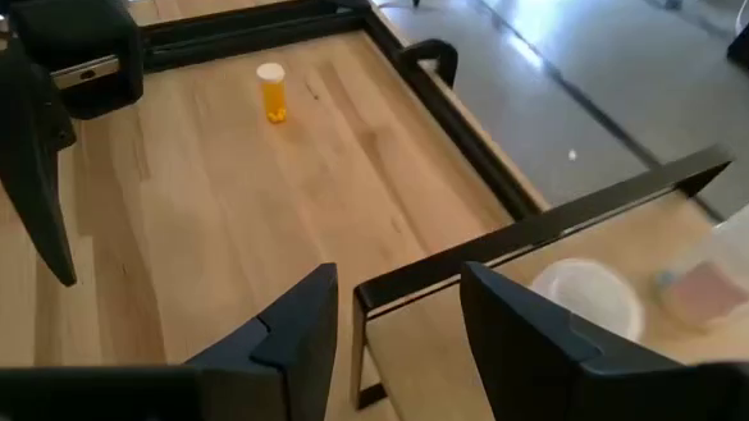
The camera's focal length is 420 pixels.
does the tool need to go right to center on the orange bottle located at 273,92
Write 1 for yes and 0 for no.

0

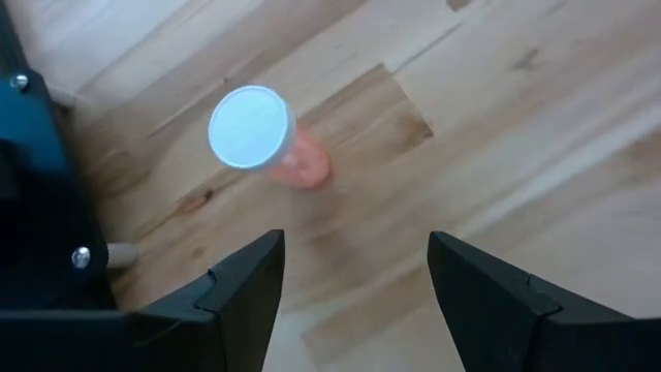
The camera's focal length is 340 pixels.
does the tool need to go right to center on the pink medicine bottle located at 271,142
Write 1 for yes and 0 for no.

0

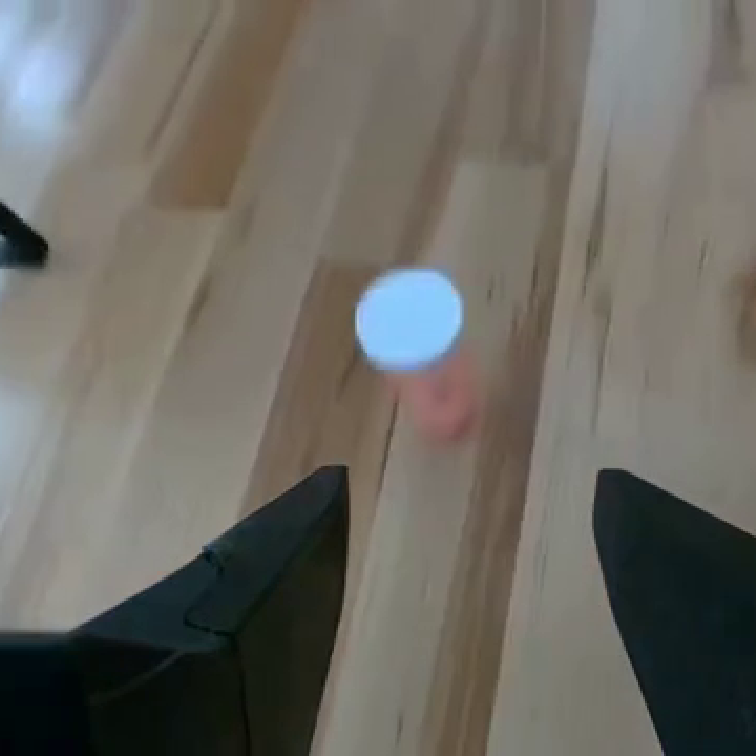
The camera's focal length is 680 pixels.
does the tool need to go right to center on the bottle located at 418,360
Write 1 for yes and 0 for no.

0

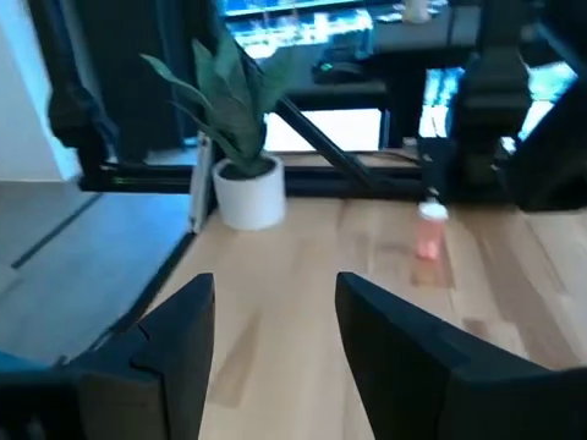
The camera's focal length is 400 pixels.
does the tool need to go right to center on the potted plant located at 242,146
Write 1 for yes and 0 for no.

0

